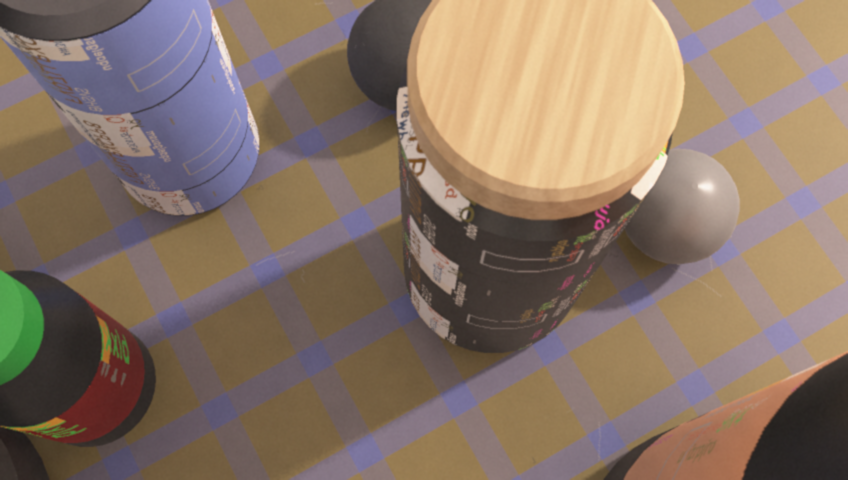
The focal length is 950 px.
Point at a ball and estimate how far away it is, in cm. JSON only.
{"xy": [686, 210], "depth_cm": 30.7}
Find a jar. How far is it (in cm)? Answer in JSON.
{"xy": [526, 155], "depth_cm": 18.7}
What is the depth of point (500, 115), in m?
0.19
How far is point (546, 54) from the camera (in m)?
0.19
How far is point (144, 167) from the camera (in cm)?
29.7
